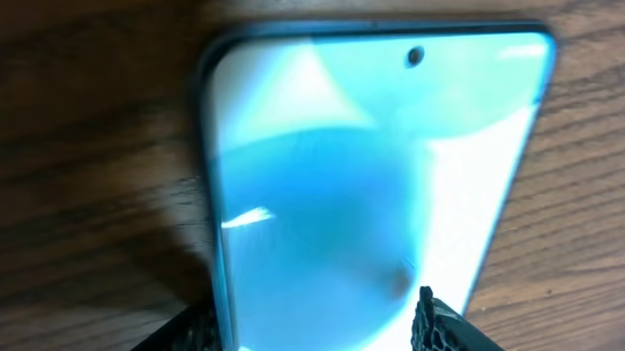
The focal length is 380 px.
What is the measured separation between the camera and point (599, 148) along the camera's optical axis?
0.113 m

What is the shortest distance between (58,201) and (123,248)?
0.016m

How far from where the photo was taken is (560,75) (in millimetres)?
94

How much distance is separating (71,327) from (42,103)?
54 millimetres

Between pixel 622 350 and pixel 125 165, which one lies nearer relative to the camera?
pixel 125 165

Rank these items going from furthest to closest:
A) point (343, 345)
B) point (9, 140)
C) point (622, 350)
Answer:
point (622, 350), point (343, 345), point (9, 140)

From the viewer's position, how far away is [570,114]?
0.102 m

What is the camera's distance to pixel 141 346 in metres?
0.066

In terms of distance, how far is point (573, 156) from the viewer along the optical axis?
0.111m

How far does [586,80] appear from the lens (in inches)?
3.83

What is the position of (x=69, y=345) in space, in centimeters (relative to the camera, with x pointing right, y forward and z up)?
(-5.8, 8.9, -4.1)

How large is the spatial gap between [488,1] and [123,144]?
0.079 m

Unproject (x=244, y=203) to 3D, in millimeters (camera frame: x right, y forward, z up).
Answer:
(-14, 80, -6)

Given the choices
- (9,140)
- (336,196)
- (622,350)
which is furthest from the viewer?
(622,350)

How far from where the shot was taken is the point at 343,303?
105 mm

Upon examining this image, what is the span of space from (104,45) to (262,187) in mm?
37

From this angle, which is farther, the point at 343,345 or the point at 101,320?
the point at 343,345

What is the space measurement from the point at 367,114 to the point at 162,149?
0.041 meters

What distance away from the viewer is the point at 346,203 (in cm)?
8.7

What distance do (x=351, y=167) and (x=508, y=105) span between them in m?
0.042

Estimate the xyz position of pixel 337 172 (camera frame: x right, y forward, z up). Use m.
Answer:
(0.006, 0.082, 0.001)

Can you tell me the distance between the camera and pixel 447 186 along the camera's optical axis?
0.096 metres

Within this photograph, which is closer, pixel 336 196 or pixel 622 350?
pixel 336 196
